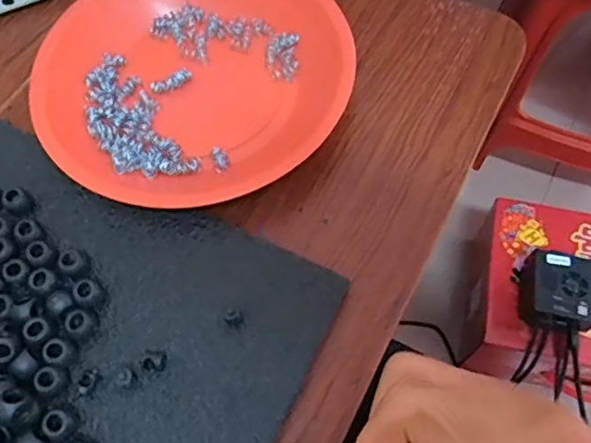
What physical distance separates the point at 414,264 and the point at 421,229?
0.022 metres

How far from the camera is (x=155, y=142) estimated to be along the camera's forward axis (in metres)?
0.350

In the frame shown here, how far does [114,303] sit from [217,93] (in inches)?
5.90

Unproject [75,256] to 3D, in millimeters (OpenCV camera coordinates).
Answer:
(-118, 19, 311)

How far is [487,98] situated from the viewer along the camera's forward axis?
36.2 cm

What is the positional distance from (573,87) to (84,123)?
3.033 feet

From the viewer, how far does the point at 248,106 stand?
37.0 centimetres

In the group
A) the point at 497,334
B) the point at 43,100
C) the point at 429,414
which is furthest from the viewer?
the point at 497,334

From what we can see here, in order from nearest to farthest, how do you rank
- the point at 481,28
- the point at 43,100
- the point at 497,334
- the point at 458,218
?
the point at 43,100
the point at 481,28
the point at 497,334
the point at 458,218

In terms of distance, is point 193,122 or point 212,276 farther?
point 193,122

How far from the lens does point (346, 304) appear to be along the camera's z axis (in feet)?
1.011

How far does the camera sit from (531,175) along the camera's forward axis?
0.941 m

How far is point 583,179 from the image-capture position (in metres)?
0.912

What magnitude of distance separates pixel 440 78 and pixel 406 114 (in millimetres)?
36

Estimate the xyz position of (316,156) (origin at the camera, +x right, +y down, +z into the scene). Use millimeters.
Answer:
(13, -40, 349)

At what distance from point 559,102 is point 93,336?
3.213 feet

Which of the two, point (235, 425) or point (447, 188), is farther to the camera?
point (447, 188)

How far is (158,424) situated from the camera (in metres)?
0.280

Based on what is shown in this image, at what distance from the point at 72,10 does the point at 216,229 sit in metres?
0.192

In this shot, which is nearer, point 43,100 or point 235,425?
point 235,425

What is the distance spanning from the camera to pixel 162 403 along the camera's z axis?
284mm

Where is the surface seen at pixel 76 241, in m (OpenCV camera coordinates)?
(-0.122, 0.011, 0.323)

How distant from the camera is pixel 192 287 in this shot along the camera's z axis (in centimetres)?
30.8
